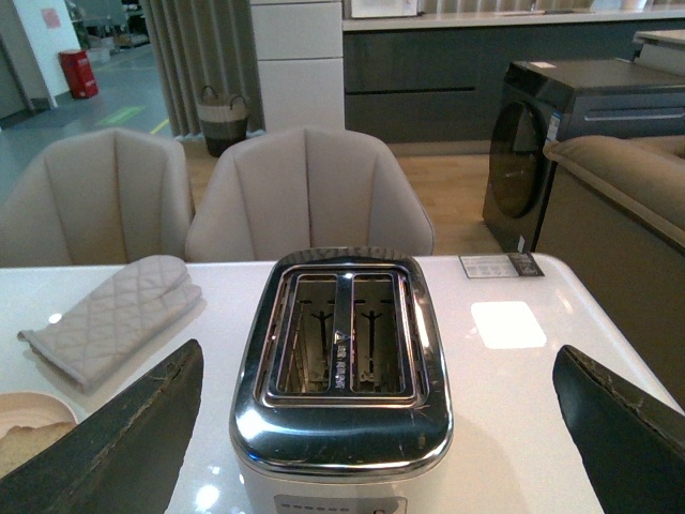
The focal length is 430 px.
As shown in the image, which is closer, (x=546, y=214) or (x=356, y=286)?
(x=356, y=286)

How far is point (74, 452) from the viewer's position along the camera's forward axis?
0.065 m

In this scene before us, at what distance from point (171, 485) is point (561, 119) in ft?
5.962

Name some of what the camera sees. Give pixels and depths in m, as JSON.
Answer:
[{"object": "toaster", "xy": [341, 386], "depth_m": 0.297}, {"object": "bread", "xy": [31, 441], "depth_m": 0.427}]

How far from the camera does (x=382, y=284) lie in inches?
16.26

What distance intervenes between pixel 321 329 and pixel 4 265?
0.807 meters

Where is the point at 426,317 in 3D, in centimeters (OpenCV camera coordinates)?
(7.1, 4.7, 35.9)

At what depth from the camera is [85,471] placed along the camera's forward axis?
0.062m

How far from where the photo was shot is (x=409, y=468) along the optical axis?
0.252 m

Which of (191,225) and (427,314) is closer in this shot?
(427,314)

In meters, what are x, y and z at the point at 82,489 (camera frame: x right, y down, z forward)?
(-0.037, 0.033, 0.060)

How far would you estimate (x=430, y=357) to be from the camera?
32.0 centimetres

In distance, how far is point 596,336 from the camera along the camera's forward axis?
0.606m

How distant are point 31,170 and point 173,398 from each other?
1.079 meters

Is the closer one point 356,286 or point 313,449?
point 313,449

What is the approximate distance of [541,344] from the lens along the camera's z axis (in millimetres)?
596

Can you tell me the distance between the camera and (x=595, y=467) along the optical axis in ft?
0.282

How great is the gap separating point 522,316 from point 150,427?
648mm
